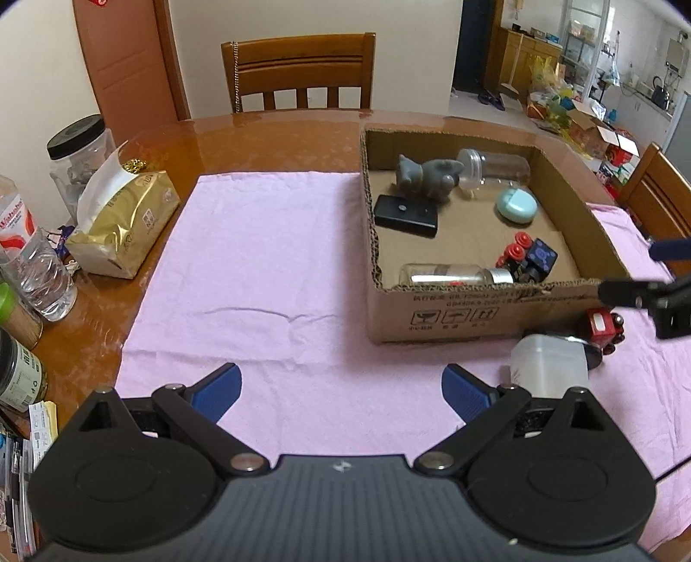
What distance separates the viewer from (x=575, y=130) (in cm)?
219.5

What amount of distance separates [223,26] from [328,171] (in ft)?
6.02

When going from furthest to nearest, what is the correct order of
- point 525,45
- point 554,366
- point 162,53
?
point 525,45, point 162,53, point 554,366

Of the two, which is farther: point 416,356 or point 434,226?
point 434,226

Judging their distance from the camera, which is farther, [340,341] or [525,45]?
[525,45]

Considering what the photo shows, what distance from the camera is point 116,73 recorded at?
1012 millimetres

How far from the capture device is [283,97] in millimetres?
1425

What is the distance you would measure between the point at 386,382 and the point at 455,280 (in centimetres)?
9.4

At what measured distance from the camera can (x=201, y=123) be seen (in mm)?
540

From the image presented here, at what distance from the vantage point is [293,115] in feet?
1.75

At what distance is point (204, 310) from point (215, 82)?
2.07 m

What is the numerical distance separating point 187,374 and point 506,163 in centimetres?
41.4

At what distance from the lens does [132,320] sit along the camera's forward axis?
271 mm

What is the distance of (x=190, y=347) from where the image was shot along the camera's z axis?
25.5 centimetres

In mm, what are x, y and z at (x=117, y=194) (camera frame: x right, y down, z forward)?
(-259, -111, 293)

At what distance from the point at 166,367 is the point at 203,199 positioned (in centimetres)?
23.0

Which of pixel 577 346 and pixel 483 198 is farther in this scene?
pixel 483 198

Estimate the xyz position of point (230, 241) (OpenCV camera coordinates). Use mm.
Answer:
(-121, -54, 332)

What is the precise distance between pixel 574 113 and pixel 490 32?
1413 mm

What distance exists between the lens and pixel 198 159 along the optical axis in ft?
1.46

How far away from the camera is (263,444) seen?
0.21m

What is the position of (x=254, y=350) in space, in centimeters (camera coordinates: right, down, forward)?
(-7.2, 4.9, 25.5)

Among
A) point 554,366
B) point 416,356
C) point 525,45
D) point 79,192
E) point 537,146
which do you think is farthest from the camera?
point 525,45
